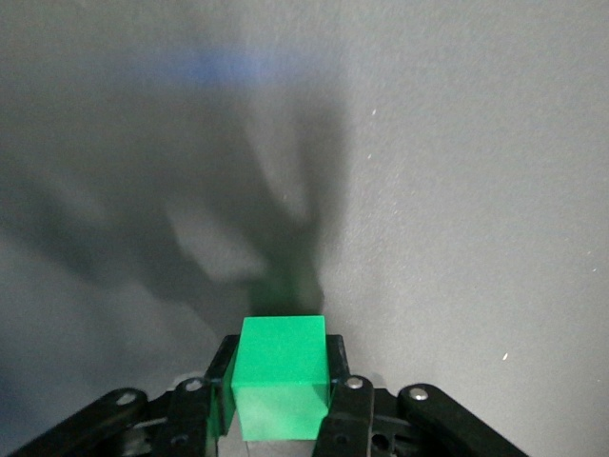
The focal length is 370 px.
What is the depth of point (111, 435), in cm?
9.9
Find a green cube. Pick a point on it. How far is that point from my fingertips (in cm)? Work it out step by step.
Where the fingertips would meet: pixel (284, 372), depth ≈ 16.4 cm
Green cube: pixel (280, 376), depth ≈ 13.1 cm
Ahead = object depth - fingertip depth = 13.1 - 16.4 = -3.3 cm
Right of the fingertips ≈ 0.1 cm
Down from the fingertips ≈ -1.1 cm
Total distance = sqrt(ahead^2 + right^2 + down^2) = sqrt((-3.3)^2 + 0.1^2 + (-1.1)^2) = 3.5 cm
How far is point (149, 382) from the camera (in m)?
0.179
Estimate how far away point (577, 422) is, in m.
0.237
